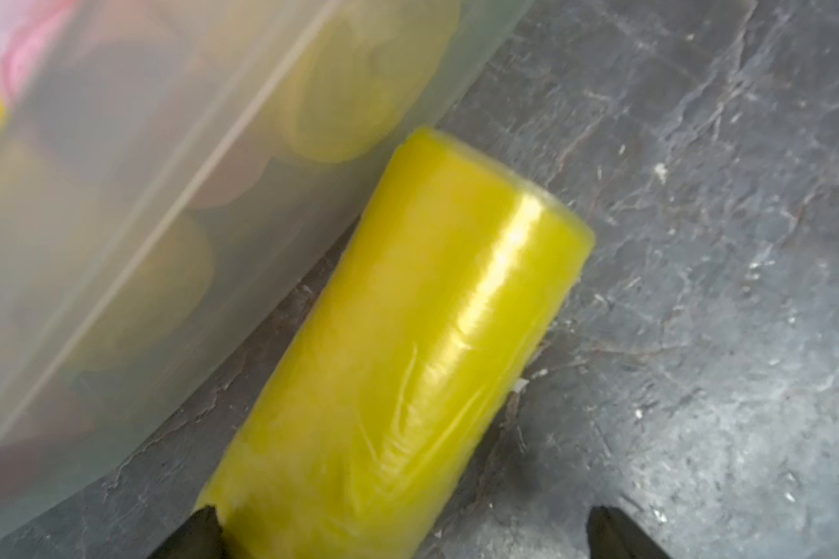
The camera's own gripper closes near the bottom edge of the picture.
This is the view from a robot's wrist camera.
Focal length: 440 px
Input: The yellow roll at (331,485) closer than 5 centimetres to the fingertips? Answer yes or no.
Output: yes
